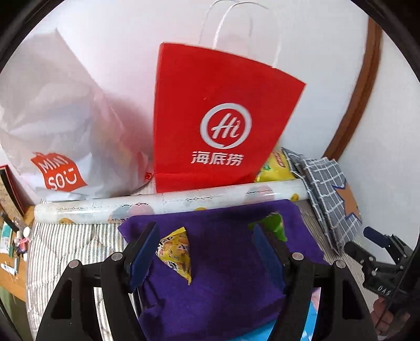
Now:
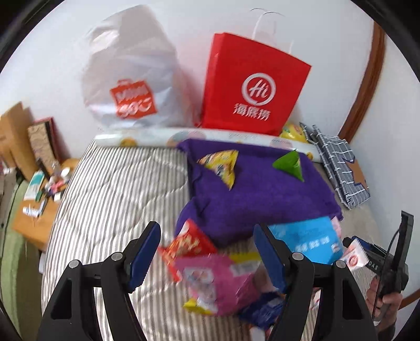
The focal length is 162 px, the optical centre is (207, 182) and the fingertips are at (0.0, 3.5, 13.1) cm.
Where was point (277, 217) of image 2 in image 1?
[253, 313]
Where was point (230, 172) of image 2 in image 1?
[186, 268]
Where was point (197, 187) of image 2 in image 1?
[147, 288]
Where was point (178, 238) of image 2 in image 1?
out of view
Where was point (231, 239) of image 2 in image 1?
out of view
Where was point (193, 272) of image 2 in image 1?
out of view
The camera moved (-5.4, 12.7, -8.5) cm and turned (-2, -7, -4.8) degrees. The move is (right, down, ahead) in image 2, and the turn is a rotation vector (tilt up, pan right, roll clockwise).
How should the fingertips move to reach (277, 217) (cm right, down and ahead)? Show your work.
In image 1: (253, 313)
Lens distortion: too large to triangulate
Depth ≈ 27.5 cm
Right of the camera ≈ 13.0 cm
Down from the camera ≈ 6.5 cm
Offset = (right, down, depth) - fingertips = (13.0, 6.5, 27.5) - (0.0, 3.5, 13.1) = (13.0, 3.0, 14.4) cm
Would closing now pinch that exact spot? no
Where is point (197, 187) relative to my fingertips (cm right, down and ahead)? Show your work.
In image 1: (147, 288)
Lens distortion: too large to triangulate
Depth ≈ 27.9 cm
Right of the camera = (x - centre x) * depth / focal length = (197 - 207) * 27.9 / 162 = -1.7 cm
Down from the camera = (y - centre y) * depth / focal length = (187 - 182) * 27.9 / 162 = 0.9 cm
Offset = (right, down, depth) - fingertips = (-1.7, 0.9, 27.9) - (0.0, 3.5, 13.1) = (-1.7, -2.6, 14.8) cm
Would closing now pinch that exact spot? no
